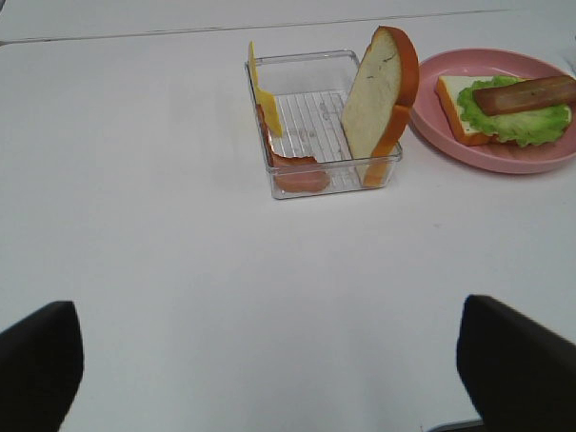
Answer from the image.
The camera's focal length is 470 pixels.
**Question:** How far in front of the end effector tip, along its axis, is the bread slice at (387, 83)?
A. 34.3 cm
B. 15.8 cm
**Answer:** A. 34.3 cm

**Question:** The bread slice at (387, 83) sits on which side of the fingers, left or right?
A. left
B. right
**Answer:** B. right

